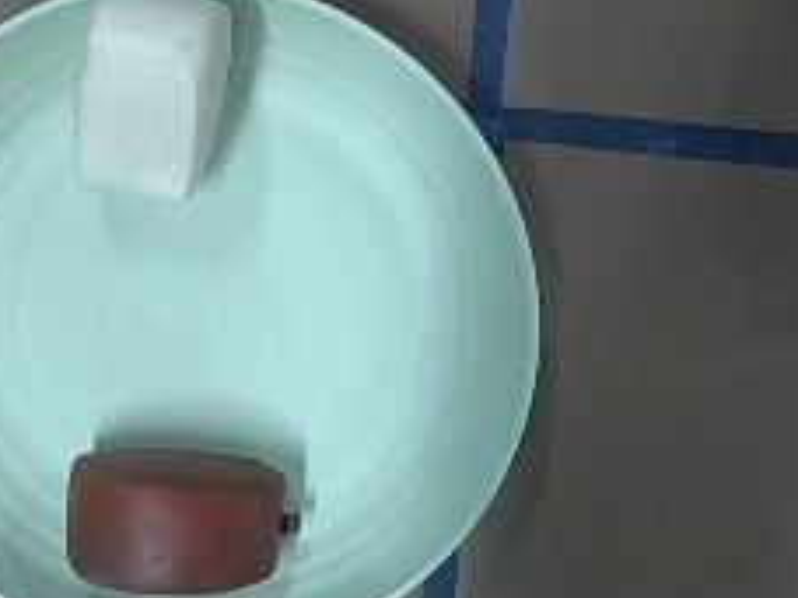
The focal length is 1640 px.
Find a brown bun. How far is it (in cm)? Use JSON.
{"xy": [183, 522], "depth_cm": 45.9}
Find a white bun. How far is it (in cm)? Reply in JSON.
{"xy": [162, 96], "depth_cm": 44.5}
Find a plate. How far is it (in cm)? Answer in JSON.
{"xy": [337, 285], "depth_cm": 49.0}
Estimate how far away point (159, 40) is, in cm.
44.0
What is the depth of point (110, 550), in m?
0.461
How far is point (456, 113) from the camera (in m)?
0.460
